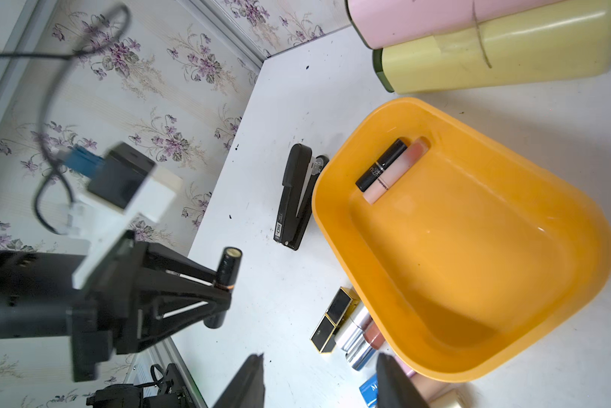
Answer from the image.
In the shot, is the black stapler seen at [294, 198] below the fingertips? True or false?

false

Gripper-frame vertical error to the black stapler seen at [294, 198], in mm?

54 down

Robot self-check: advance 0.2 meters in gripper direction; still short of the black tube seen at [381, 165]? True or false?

true

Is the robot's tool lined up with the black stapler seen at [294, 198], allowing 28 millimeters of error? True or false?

false

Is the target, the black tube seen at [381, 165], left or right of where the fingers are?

right

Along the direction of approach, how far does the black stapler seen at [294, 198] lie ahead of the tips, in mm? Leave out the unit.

301

